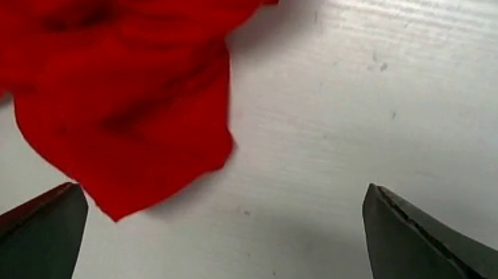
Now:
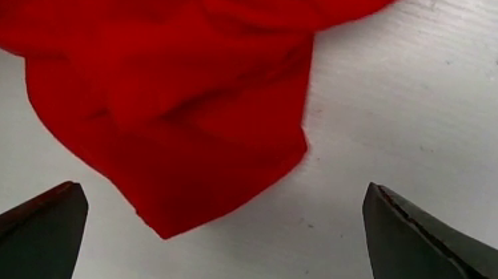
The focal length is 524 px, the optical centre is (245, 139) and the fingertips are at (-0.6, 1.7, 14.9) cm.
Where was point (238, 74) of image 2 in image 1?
[157, 84]
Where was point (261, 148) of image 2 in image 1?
[195, 146]
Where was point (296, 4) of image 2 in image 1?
[187, 25]
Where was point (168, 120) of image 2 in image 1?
[114, 128]
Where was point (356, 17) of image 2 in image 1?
[230, 29]
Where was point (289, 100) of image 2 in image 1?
[214, 106]
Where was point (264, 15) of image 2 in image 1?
[165, 35]
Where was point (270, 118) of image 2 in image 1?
[200, 123]
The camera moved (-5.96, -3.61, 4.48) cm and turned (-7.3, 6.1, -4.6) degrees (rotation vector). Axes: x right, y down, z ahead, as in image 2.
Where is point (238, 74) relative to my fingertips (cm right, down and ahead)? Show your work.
Same point in image 1: (157, 84)
Lens distortion: small
With the camera's turn undone = (157, 84) rotated by (7.3, -6.1, 4.6) degrees = (103, 3)
Shift in x = 103 - 238 = -135 px
Pixels from centre = 103 - 245 = -142 px
Depth = (focal length * move right - pixels from centre * move ahead) / shift = (524 * (-5.96) - (-142) * 4.48) / (-135) = (-3123.04 - (-636.16)) / (-135) = -2486.88 / (-135) = 18.4 cm
Right of the camera = (x - centre x) * depth / focal length = (238 - 245) * 18.4 / 524 = -0.2 cm
Down from the camera = (y - centre y) * depth / focal length = (74 - 139) * 18.4 / 524 = -2.3 cm
Offset = (right, down, depth) - fingertips = (-0.2, -2.3, 18.4) - (-0.6, 1.7, 14.9) = (0.4, -4.0, 3.5) cm
Would the fingertips close on that exact spot? no
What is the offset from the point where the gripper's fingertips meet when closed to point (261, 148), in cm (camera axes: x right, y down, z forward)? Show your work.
Same point in image 1: (195, 146)
Lens distortion: small
With the camera's turn undone = (195, 146) rotated by (7.3, -6.1, 4.6) degrees = (140, 72)
Shift in x = 140 - 261 = -121 px
Pixels from centre = 140 - 245 = -105 px
Depth = (focal length * move right - pixels from centre * move ahead) / shift = (524 * (-5.96) - (-105) * 4.48) / (-121) = (-3123.04 - (-470.4)) / (-121) = -2652.64 / (-121) = 21.9 cm
Right of the camera = (x - centre x) * depth / focal length = (261 - 245) * 21.9 / 524 = 0.7 cm
Down from the camera = (y - centre y) * depth / focal length = (148 - 139) * 21.9 / 524 = 0.4 cm
Offset = (right, down, depth) - fingertips = (0.7, 0.4, 21.9) - (-0.6, 1.7, 14.9) = (1.3, -1.3, 7.0) cm
Would the fingertips close on that exact spot? no
